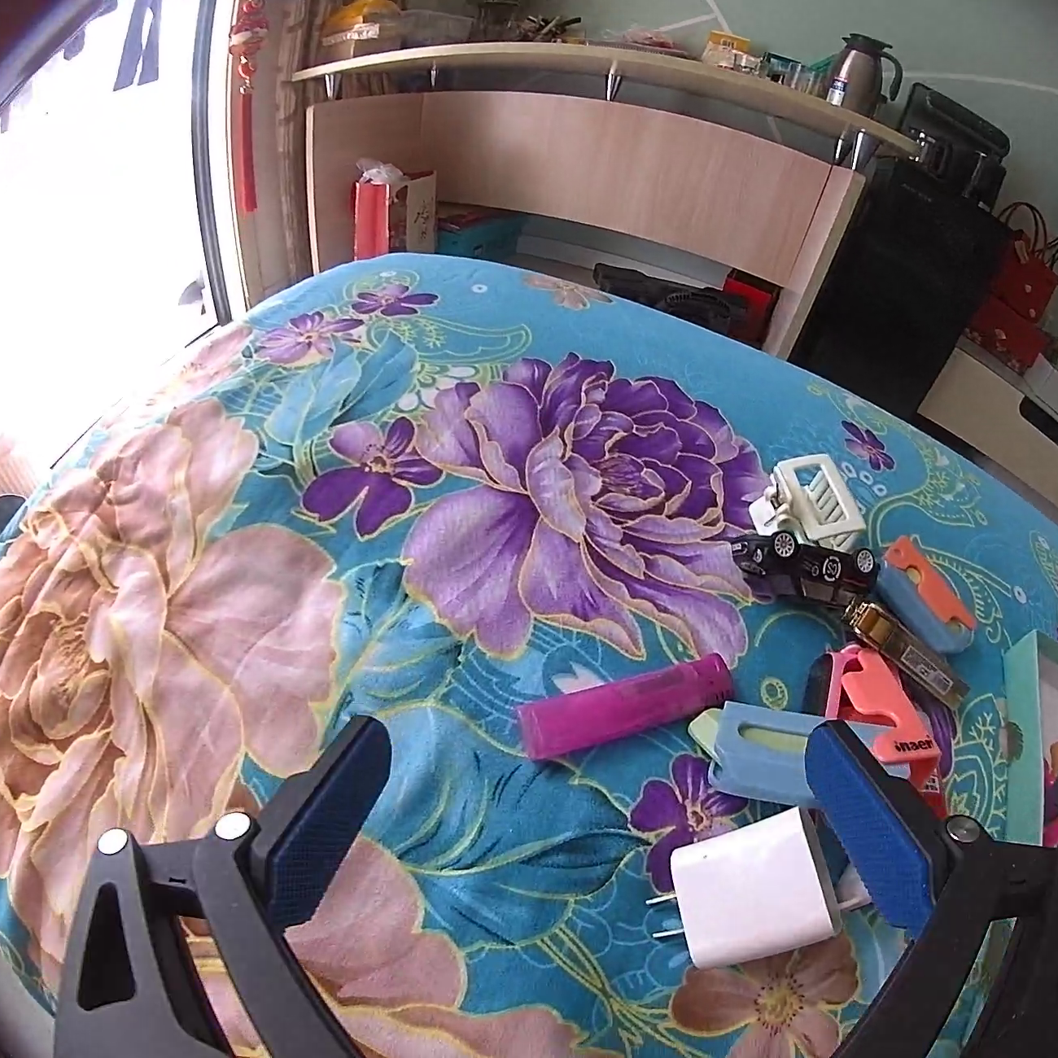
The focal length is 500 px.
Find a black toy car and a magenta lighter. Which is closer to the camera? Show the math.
Black toy car: at (822, 574), depth ≈ 20.5 cm
Magenta lighter: at (587, 718), depth ≈ 16.6 cm
Compare the depths: 16.6 < 20.5
Closer: magenta lighter
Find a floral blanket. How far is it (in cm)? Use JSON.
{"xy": [433, 494], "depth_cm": 22.1}
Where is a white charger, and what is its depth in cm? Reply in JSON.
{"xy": [754, 890], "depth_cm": 11.5}
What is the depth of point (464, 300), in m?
0.338
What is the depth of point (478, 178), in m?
1.143
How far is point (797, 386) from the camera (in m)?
0.339
